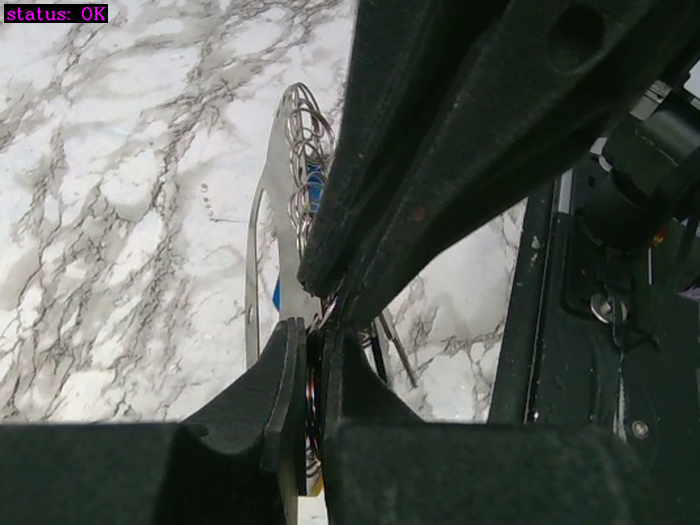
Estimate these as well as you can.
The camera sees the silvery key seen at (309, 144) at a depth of 18 centimeters.
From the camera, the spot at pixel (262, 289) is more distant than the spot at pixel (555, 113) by 30 centimeters.
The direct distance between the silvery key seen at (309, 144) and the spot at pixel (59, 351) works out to 26 centimeters.
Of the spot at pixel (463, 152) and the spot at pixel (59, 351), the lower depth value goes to the spot at pixel (463, 152).
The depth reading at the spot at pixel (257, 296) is 38 centimeters.
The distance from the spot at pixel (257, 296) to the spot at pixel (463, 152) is 30 centimeters.
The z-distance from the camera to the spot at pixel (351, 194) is 11 centimeters.
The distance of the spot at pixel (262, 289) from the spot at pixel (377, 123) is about 31 centimeters.
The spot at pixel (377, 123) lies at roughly 10 centimeters from the camera.
